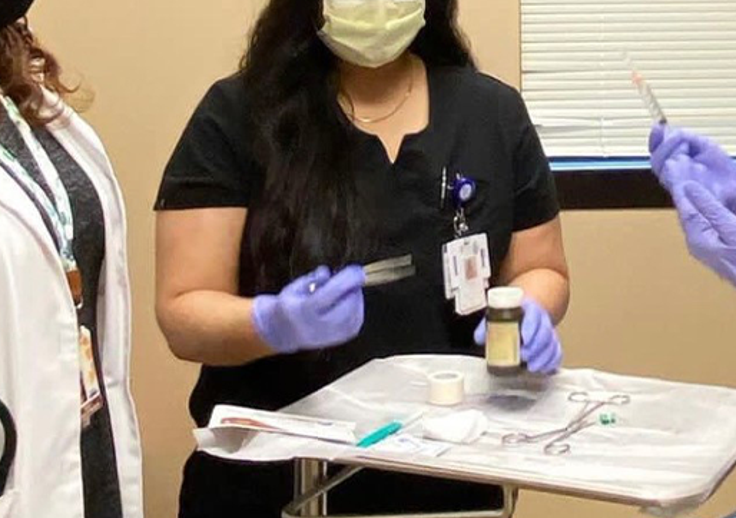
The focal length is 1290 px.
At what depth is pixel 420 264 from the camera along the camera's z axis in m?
1.68

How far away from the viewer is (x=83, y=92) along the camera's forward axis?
2782 mm

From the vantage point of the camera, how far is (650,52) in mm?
2998

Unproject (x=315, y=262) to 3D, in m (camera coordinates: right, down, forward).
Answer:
(-0.07, 0.00, 1.64)

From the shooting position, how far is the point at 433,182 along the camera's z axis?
1.70 meters

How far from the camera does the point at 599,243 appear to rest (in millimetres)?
2967

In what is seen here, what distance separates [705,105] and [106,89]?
1.38 meters

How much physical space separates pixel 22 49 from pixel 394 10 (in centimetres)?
49

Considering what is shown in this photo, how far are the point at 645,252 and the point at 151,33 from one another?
4.02 feet

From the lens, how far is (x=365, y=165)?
1.69 metres

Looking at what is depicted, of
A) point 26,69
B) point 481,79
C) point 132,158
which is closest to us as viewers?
point 26,69

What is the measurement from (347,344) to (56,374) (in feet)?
1.76

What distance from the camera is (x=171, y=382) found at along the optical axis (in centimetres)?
292

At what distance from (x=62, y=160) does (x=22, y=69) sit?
14 centimetres

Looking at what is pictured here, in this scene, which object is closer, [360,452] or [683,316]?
[360,452]

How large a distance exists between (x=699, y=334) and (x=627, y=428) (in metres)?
1.65

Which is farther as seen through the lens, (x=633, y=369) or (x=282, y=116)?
(x=633, y=369)

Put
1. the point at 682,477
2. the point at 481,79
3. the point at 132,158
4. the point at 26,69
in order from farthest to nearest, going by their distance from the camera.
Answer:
the point at 132,158
the point at 481,79
the point at 26,69
the point at 682,477

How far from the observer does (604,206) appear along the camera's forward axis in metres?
2.96

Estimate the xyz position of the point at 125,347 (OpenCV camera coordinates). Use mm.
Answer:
(-273, 99, 1451)

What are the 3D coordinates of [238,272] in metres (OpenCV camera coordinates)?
(-0.17, 0.02, 1.70)

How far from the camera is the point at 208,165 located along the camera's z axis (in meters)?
1.68
